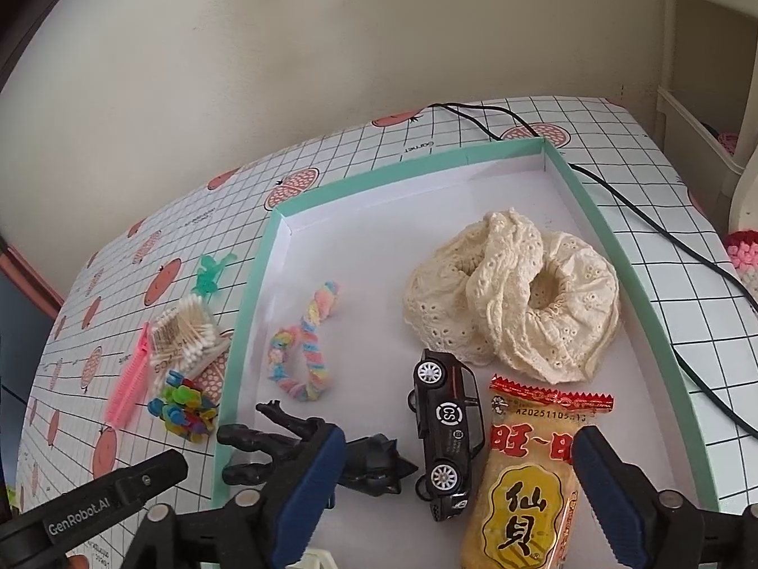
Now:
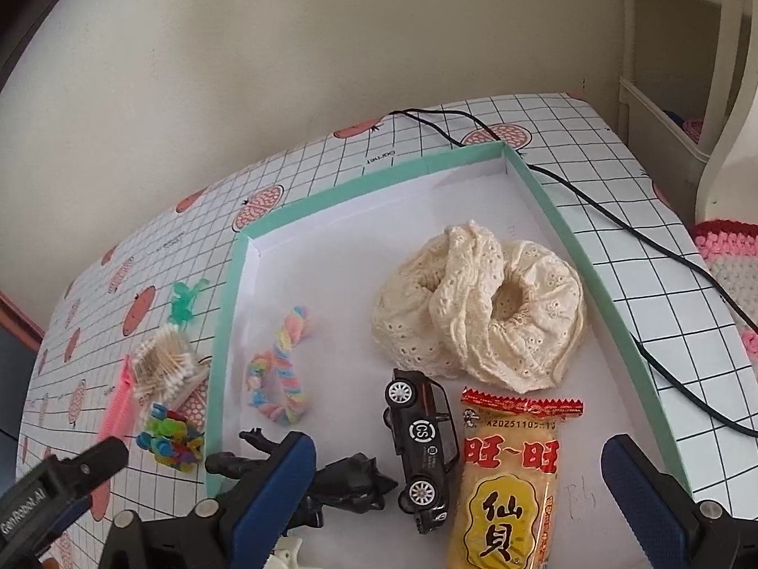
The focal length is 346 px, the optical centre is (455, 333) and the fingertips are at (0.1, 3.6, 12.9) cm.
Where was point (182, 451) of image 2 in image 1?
[194, 421]
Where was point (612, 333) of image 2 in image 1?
[645, 332]
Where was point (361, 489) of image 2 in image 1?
[379, 470]
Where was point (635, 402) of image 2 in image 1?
[665, 403]
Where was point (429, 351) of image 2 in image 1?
[461, 334]
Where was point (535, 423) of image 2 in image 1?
[564, 414]
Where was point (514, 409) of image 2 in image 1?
[543, 399]
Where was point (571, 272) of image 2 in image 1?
[608, 267]
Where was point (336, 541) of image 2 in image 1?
[345, 522]
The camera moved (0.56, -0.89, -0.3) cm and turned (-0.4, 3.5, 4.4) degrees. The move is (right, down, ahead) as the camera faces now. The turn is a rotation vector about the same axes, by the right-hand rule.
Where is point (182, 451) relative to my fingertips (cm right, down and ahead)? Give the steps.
In image 1: (194, 421)
Lens distortion: too large to triangulate
Depth by eye: about 16.0 cm
Right of the camera: about -17.4 cm
Down from the camera: about 7.5 cm
From the fingertips = (right, down, depth) - fingertips = (-17.4, 7.5, 16.0) - (0.1, 3.6, 12.9) = (-17.5, 3.9, 3.1) cm
If I closed now, would that point be between the fingertips? no
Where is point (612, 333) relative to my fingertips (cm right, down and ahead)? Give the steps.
In image 1: (645, 332)
Lens distortion: too large to triangulate
Depth by eye: about 15.9 cm
Right of the camera: about 7.8 cm
Down from the camera: about 0.0 cm
From the fingertips = (right, down, depth) - fingertips = (7.8, 0.0, 15.9) - (0.1, 3.6, 12.9) = (7.7, -3.6, 3.0) cm
If I closed now, would that point be between the fingertips? no
